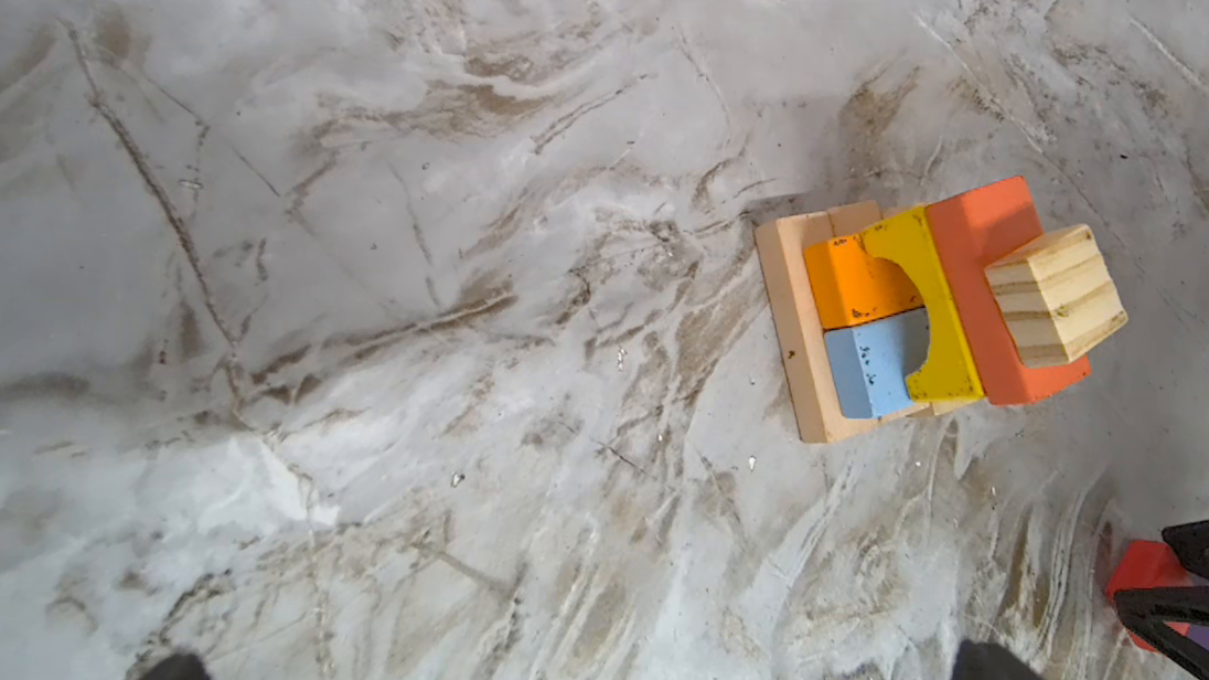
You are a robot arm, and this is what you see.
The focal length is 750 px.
<question>Suppose the fingers open to 1 cm. Is the tan cube at (x=1052, y=284) narrow enough to slip between them? Reply YES or NO.</question>
<answer>NO</answer>
<question>What camera-frame translation would place the blue block at (x=876, y=353) exactly where the tan cube at (x=1052, y=284) is (left/right, up/down, forward/back)? (in cm) No need to be exact.</question>
<answer>right: 3 cm, up: 2 cm and back: 4 cm</answer>
